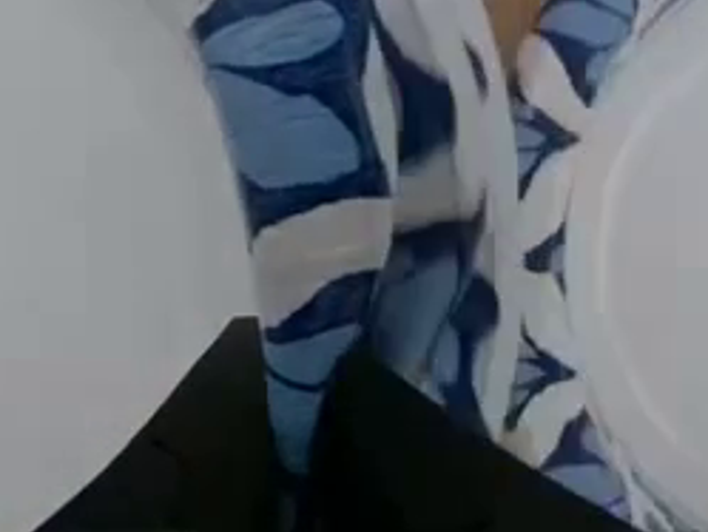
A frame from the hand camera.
What's the depth of point (x=570, y=442) in this frame? Use a full sentence.
Point (x=570, y=442) has a depth from the camera of 16.8 cm.
Which of point (x=382, y=197) and point (x=86, y=66) is the camera farther from? Use a full sentence.
Comparing how far point (x=382, y=197) and point (x=86, y=66) are from the camera, the farther is point (x=86, y=66).
What depth does the camera see point (x=507, y=248) at? Use a full sentence.
In this image, the depth of point (x=507, y=248) is roughly 11.0 cm.
What is the depth value of point (x=672, y=320)? Use a full sentence.
Point (x=672, y=320) appears at a camera distance of 21.5 cm.
30 cm — is point (x=44, y=385) closer than that to the camera? True or false?
true
Depth estimate for point (x=186, y=385), please. Use a full sentence.
As far as I can tell, point (x=186, y=385) is 8.4 cm from the camera.
Judging from the image, how far is point (x=672, y=320) from point (x=570, y=442)? Use a full sentence.
As the crow flies, point (x=672, y=320) to point (x=570, y=442) is 6.0 cm.
